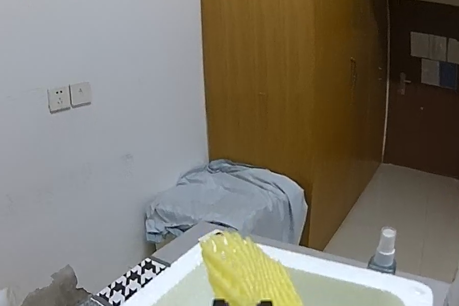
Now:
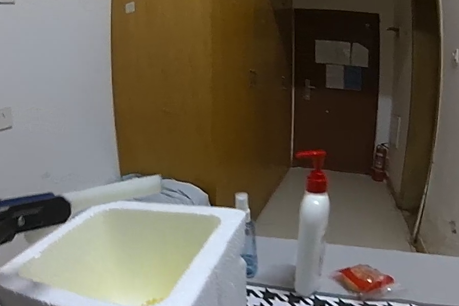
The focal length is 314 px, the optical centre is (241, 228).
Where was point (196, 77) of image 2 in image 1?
[297, 62]
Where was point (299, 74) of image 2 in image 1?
[394, 67]
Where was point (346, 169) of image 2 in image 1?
[437, 172]
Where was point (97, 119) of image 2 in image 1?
[186, 99]
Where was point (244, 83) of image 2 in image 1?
[345, 72]
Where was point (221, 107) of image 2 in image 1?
[323, 97]
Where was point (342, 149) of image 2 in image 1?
[434, 150]
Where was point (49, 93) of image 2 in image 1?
[133, 69]
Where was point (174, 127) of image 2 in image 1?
[271, 115]
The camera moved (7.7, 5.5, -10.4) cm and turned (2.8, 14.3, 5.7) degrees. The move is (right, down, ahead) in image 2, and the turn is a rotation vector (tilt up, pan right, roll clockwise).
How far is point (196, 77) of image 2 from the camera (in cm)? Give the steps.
In image 1: (297, 62)
Lens distortion: too large to triangulate
Depth ≈ 134.3 cm
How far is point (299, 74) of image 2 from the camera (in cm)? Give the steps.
In image 1: (394, 67)
Lens distortion: too large to triangulate
Depth ≈ 344.4 cm
